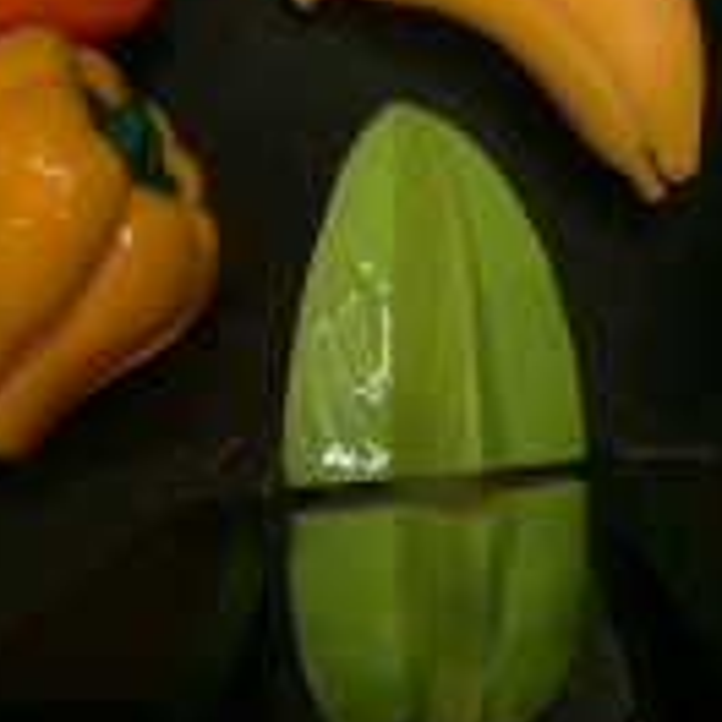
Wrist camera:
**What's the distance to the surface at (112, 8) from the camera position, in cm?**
The depth is 16.3 cm.

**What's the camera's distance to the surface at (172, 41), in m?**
Depth: 0.185 m.

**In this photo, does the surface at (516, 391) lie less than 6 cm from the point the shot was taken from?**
no

